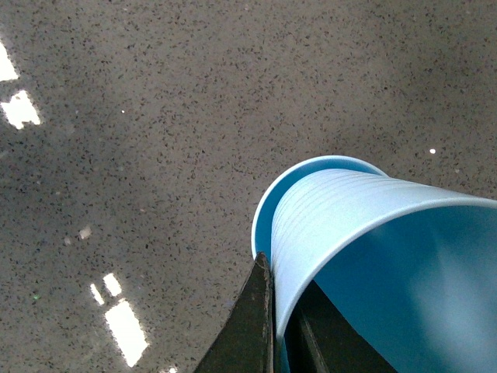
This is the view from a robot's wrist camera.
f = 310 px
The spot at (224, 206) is 0 millimetres above the countertop.
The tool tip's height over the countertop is 121 millimetres.
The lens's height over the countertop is 222 millimetres.
